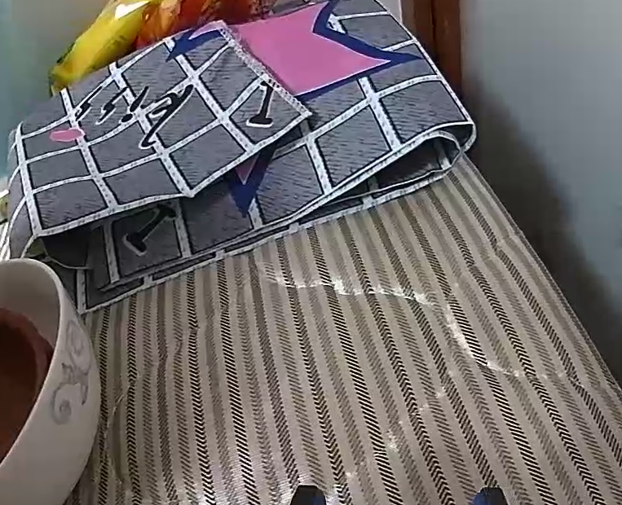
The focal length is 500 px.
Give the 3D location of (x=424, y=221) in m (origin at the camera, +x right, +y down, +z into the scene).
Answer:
(0.054, -0.016, 0.241)

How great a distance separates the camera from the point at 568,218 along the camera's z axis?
38.5cm

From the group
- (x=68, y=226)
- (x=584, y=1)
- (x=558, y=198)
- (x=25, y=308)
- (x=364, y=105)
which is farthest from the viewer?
(x=558, y=198)

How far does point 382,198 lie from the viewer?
10.05 inches

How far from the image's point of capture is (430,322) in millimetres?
199

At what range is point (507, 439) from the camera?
15.5 cm

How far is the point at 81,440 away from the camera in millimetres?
158

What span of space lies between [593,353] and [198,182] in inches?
7.98

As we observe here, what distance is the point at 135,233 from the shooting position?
10.16 inches

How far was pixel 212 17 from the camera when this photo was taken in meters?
0.323

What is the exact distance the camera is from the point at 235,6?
0.336 meters

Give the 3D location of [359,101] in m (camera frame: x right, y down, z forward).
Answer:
(0.023, -0.081, 0.258)

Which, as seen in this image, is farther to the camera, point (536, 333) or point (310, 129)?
point (310, 129)

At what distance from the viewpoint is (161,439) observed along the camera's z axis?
184 millimetres

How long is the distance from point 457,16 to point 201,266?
0.403 metres

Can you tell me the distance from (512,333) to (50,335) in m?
0.190

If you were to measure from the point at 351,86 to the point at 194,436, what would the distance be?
0.193m

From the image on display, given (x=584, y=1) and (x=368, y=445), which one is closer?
(x=368, y=445)

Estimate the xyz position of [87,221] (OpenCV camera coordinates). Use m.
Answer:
(-0.106, -0.019, 0.223)

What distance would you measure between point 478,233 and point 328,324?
0.280 ft

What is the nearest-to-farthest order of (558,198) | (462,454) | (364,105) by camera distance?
(462,454), (364,105), (558,198)

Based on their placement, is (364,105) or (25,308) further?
(364,105)

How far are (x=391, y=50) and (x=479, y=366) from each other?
19.1 cm
